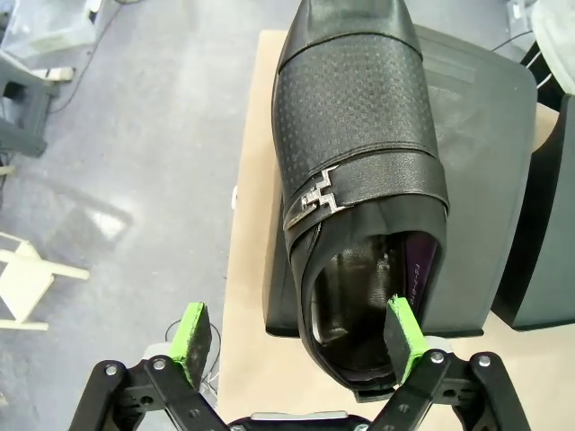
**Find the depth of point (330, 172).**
15.5 centimetres, roughly.

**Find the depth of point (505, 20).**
130.7 centimetres, roughly.

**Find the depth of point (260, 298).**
31.4 centimetres, roughly.

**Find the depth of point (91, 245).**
113.5 centimetres, roughly.

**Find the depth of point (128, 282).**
114.5 centimetres, roughly.

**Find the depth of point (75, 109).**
111.8 centimetres, roughly.

